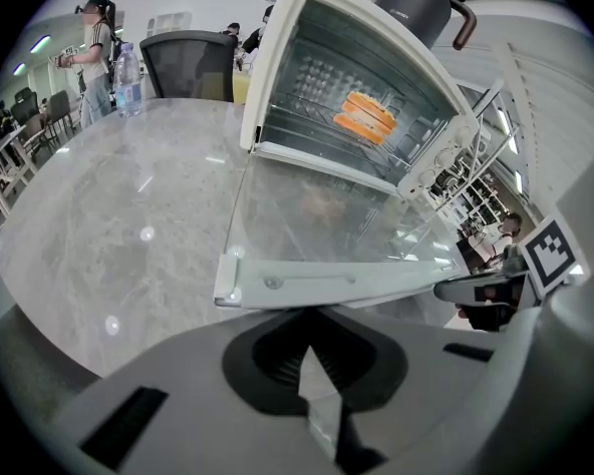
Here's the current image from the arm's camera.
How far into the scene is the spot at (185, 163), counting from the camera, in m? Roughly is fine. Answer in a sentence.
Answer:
The spot at (185, 163) is at a depth of 0.18 m.
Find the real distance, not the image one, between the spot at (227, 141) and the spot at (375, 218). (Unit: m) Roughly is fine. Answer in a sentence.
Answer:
From the spot at (227, 141) to the spot at (375, 218) it is 0.32 m.
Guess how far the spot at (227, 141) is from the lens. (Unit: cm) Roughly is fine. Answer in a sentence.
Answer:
The estimated depth of the spot at (227, 141) from the camera is 24 cm.
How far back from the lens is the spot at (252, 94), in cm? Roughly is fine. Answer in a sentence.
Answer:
The spot at (252, 94) lies at roughly 14 cm from the camera.
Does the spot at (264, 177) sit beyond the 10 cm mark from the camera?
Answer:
yes
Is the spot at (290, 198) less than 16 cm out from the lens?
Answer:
no
